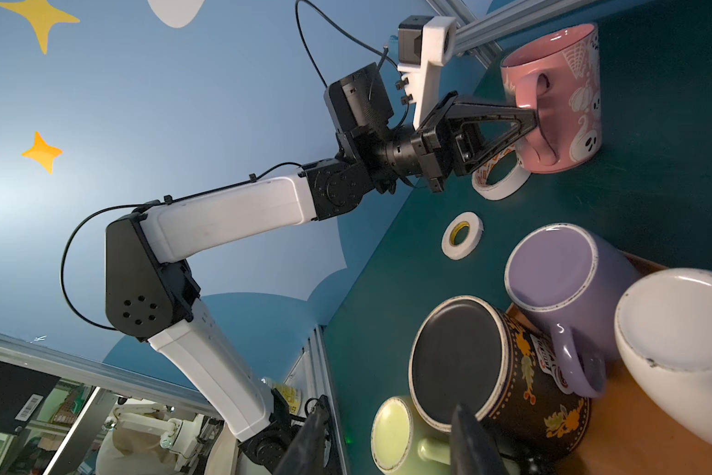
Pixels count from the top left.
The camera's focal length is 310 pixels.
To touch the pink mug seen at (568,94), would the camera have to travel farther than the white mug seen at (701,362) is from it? Yes
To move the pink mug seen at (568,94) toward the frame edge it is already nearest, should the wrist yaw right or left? Left
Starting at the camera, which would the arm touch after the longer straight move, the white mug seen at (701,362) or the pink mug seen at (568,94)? The pink mug
